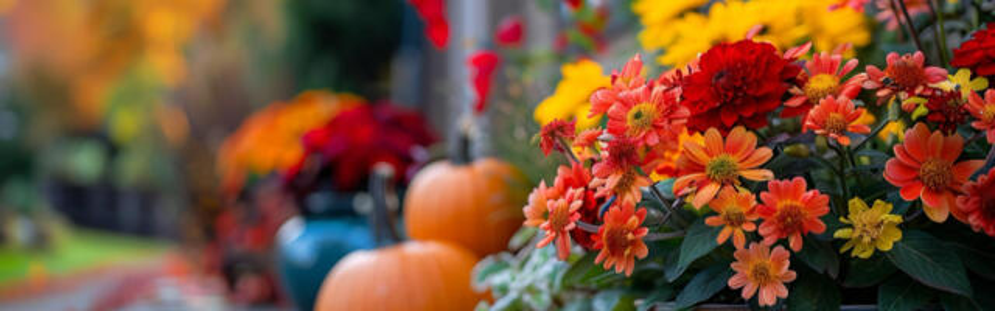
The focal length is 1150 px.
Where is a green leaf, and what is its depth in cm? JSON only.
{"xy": [930, 263], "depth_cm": 91.8}
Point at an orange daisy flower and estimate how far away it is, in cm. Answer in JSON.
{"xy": [720, 164], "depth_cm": 92.7}
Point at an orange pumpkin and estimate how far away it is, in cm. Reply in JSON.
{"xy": [467, 204], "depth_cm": 156.4}
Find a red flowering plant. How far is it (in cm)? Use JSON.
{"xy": [359, 148], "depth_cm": 189.1}
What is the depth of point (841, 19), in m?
1.170
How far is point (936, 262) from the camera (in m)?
0.918
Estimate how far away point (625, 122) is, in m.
0.960
